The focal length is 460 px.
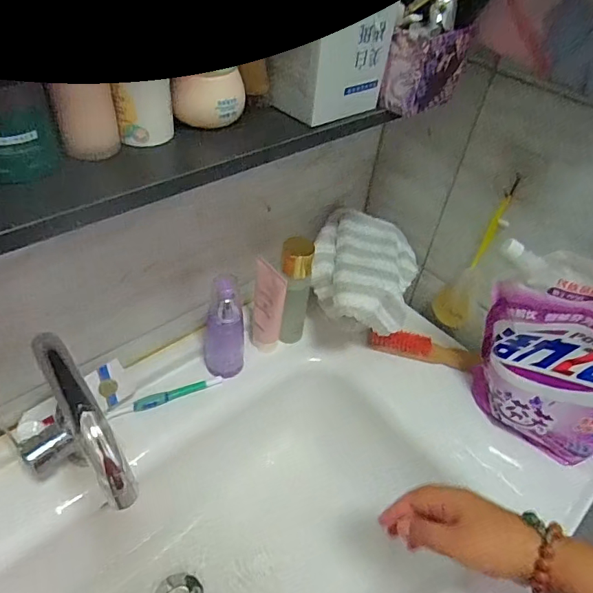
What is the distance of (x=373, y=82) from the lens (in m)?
0.43

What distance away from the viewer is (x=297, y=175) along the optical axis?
62.3cm

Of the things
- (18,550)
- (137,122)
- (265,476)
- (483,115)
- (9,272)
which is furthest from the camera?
(265,476)

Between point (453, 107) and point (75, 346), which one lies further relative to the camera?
point (453, 107)

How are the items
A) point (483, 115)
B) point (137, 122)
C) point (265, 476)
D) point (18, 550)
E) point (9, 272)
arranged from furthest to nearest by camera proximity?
point (265, 476)
point (483, 115)
point (18, 550)
point (9, 272)
point (137, 122)

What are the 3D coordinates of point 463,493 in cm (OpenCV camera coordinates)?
(15.6, 18.5, 42.9)

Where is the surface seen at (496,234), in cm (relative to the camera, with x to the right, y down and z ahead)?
(26.7, -8.2, 61.3)

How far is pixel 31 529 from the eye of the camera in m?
0.51

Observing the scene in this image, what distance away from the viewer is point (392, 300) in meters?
0.61

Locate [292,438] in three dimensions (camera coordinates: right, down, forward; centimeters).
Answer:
(-0.7, 20.7, 67.0)

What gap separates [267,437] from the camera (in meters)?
0.67

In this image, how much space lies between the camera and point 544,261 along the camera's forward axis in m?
0.49

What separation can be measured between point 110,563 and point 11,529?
0.392ft

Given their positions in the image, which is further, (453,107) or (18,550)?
(453,107)

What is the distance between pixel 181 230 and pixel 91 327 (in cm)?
15.2

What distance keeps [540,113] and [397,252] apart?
0.24 metres

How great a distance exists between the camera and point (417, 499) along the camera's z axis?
443 mm

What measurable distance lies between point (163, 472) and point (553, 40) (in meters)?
0.65

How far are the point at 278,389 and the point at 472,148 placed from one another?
0.43 meters

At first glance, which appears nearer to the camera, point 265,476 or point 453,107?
point 453,107

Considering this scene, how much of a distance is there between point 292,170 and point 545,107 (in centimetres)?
30.2

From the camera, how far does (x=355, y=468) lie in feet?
2.12

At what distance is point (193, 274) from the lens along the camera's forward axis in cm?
59.2
